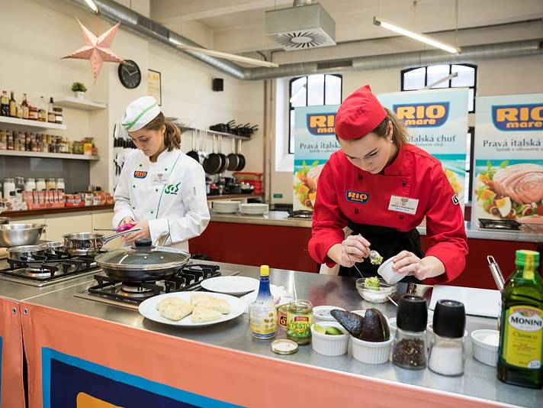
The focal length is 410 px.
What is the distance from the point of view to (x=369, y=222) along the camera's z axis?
182cm

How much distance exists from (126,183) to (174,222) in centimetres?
54

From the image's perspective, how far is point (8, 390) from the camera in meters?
1.42

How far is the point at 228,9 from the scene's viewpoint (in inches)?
248

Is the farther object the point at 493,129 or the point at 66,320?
the point at 493,129

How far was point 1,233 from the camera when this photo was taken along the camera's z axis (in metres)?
1.89

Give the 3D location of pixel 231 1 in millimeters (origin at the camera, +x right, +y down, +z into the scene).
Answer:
(-622, -3137, 6382)

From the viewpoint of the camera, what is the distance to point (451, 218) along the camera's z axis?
5.36 feet

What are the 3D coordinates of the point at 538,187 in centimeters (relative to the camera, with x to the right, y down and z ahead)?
(259, -16, 407)

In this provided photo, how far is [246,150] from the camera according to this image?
943 centimetres

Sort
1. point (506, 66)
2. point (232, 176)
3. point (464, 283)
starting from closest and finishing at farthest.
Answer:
point (464, 283)
point (506, 66)
point (232, 176)

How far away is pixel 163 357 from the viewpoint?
3.67 ft

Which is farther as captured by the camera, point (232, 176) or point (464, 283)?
point (232, 176)

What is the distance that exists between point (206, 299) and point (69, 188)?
16.1 ft

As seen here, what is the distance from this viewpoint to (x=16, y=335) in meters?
1.39

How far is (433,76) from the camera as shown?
8080 millimetres

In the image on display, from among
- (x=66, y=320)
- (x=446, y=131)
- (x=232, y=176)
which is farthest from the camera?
(x=232, y=176)

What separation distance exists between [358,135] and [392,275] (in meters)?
0.50

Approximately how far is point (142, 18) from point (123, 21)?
0.42m

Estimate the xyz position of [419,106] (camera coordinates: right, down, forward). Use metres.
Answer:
(1.52, -1.00, 4.30)

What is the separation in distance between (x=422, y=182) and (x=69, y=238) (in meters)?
1.55

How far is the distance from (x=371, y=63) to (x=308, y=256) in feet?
16.7

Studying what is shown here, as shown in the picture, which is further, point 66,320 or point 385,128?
point 385,128
